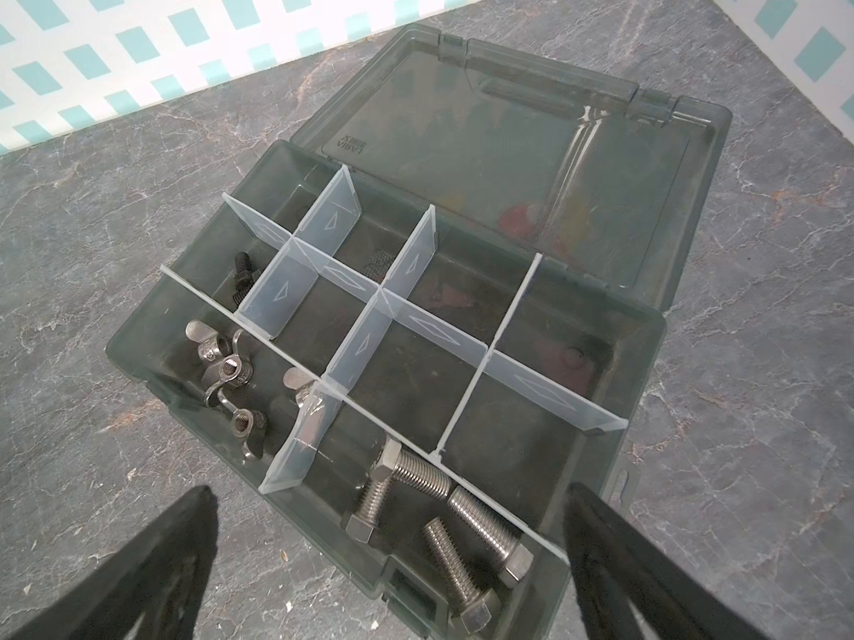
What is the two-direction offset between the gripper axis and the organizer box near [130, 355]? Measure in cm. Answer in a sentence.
Go 18.0 cm to the left and 5.5 cm down.
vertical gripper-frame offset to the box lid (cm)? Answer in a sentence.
Jog 5.1 cm up.
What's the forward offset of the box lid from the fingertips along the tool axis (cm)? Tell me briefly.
25.8 cm along the approach axis.
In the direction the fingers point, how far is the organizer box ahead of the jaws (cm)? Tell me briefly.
15.1 cm in the pointing direction.
